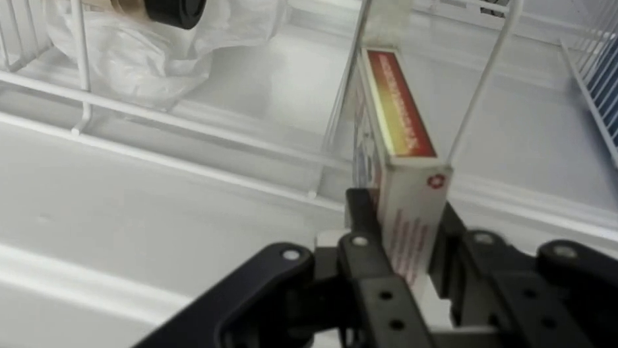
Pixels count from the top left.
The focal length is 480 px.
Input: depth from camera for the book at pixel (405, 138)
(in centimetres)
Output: 14.4 cm
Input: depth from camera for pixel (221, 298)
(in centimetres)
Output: 10.4 cm
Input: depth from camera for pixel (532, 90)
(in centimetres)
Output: 40.4 cm
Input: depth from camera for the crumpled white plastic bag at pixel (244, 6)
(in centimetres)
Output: 30.5 cm
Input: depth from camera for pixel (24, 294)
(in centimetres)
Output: 19.4 cm
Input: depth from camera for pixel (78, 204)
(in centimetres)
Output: 23.0 cm
